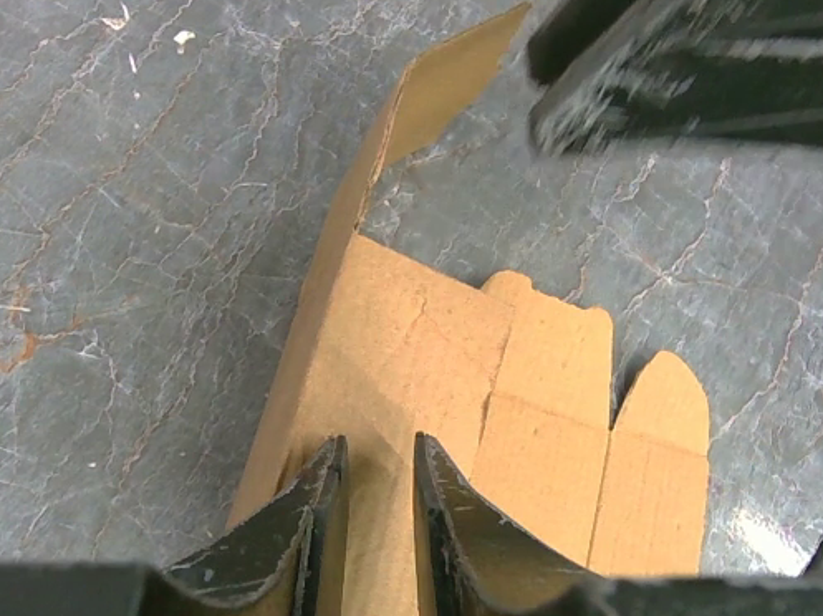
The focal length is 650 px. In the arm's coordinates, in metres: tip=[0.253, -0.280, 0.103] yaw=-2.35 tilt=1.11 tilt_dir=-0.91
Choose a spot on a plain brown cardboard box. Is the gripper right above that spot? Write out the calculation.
Plain brown cardboard box: at (398, 351)
Going straight down, the gripper lands at: (370, 458)
Error right in the picture: about 0.007 m
Error up in the picture: about 0.026 m
Picture right, in the arm's axes = (cos(yaw), sin(yaw)) = (cos(-2.35), sin(-2.35)) = (-0.703, -0.711)
Picture up, in the arm's axes = (-sin(yaw), cos(yaw)) = (0.711, -0.703)
Move = error right * picture right + error up * picture up = 0.007 * (-0.703, -0.711) + 0.026 * (0.711, -0.703) = (0.014, -0.023) m
Target = tip + move = (0.253, -0.280) + (0.014, -0.023) = (0.267, -0.303) m
Length of the move = sqrt(0.014^2 + (-0.023)^2) = 0.027 m
Lined up (within 0.02 m)? 0.027 >= 0.02, so no
